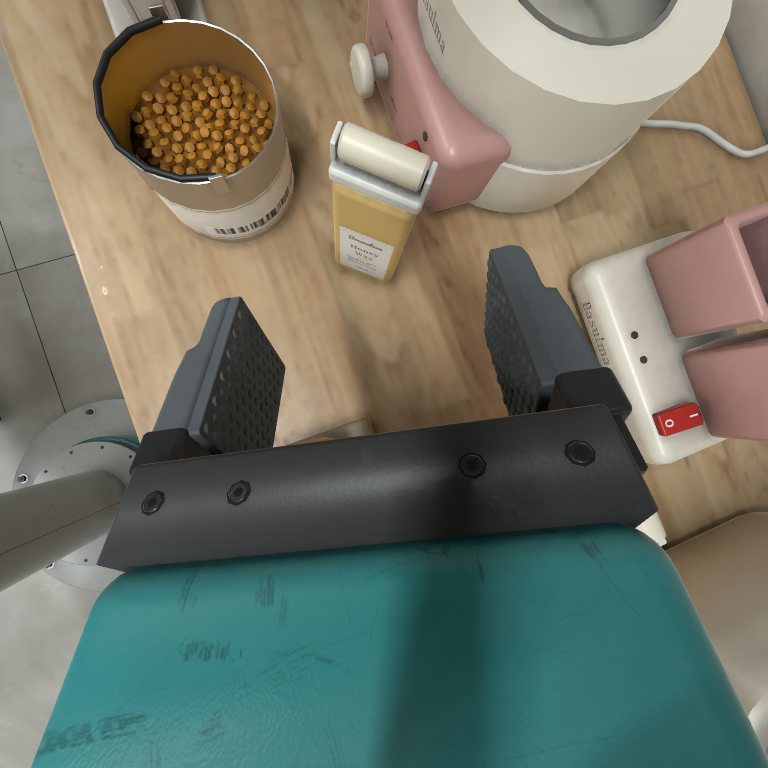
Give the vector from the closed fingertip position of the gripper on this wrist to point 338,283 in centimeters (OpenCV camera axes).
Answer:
(-3.3, -5.7, 16.3)

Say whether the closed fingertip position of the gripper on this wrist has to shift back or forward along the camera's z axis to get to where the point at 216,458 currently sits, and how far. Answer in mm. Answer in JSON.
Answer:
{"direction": "back", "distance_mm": 56}

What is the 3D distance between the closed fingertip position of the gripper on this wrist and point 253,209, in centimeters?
17.5

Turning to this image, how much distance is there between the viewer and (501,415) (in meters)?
0.302

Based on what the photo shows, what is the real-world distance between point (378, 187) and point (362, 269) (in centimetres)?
10.2

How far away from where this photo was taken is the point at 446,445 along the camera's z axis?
6.6 cm

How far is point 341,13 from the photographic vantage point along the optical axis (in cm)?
30.6

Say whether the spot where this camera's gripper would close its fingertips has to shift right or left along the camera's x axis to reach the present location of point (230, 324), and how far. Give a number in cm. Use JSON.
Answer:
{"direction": "left", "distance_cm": 4.3}

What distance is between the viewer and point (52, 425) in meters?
1.016

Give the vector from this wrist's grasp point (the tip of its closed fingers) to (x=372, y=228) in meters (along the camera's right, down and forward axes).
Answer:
(-0.003, -0.068, 0.085)

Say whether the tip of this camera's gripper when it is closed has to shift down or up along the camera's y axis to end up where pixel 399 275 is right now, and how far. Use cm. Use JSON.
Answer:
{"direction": "up", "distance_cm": 6.5}

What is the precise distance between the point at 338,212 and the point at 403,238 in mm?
41

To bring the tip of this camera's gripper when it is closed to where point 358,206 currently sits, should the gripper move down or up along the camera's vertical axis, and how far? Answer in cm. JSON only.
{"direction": "up", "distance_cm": 7.2}

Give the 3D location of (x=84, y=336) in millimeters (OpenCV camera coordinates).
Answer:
(-896, -142, 1081)

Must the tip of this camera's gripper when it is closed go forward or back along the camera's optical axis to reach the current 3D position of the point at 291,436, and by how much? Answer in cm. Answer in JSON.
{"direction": "forward", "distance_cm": 15.2}

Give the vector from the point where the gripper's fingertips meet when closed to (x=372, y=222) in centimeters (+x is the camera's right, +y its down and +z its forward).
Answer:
(-0.2, -6.9, 7.8)

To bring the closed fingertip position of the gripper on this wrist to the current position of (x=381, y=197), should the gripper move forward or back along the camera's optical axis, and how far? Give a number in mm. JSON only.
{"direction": "forward", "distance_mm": 54}

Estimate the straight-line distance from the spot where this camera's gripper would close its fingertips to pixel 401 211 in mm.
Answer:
92

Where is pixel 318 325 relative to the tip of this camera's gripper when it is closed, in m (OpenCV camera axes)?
(-0.048, -0.023, 0.159)
